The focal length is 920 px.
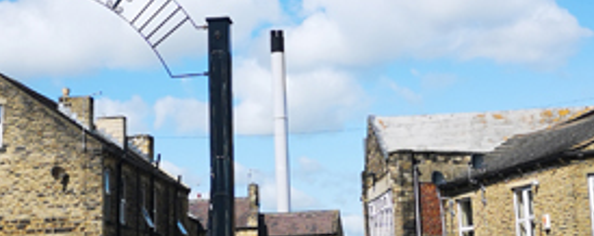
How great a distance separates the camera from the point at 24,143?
27.6 meters

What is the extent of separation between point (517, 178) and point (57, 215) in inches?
517

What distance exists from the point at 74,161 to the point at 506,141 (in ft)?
48.5

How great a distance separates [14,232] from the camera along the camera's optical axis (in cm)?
2722

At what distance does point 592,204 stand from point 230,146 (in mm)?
12514

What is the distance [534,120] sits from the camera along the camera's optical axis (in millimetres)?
35492

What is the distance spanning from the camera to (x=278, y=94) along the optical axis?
2153 inches

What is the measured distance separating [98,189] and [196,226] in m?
19.0

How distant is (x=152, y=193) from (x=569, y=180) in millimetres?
16730

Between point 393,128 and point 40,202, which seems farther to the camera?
point 393,128

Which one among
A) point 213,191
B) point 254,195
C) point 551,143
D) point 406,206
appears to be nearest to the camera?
point 213,191

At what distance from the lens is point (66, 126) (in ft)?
90.1

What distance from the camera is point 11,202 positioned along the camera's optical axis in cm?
2739

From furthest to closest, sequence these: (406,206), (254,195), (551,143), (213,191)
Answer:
(254,195)
(406,206)
(551,143)
(213,191)

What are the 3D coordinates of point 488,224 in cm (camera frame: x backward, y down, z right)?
(-2466, 286, 516)

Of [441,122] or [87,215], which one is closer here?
[87,215]

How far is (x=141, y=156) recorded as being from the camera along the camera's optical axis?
36.6 meters

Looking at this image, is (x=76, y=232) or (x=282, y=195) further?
(x=282, y=195)

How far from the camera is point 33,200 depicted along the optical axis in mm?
27309

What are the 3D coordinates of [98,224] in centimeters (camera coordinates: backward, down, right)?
(-2671, 302, -563)

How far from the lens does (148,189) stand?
32985 mm

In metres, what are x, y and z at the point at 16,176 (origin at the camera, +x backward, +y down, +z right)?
(-27.55, 1.71, -8.19)

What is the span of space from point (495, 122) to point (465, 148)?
2.40m
